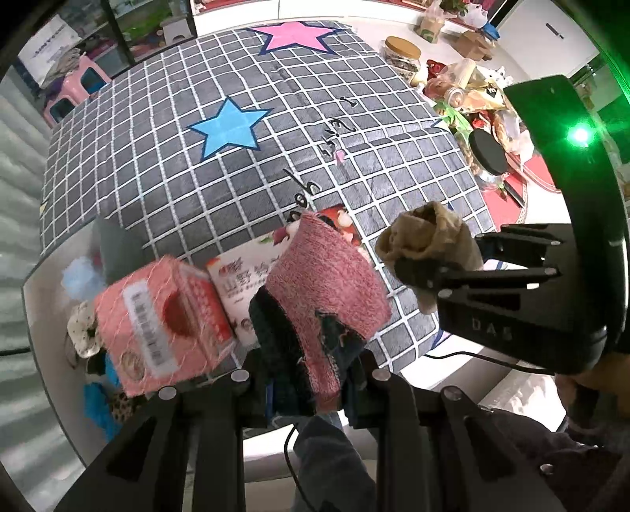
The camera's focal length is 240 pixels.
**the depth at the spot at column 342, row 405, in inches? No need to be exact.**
around 3 inches

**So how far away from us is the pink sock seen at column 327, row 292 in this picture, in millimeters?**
around 82 millimeters

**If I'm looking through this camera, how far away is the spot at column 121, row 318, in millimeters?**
around 115 millimeters

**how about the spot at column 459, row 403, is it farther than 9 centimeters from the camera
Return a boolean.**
false

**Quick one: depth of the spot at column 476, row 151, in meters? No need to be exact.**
around 0.35 meters

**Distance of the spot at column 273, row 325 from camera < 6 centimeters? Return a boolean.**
false

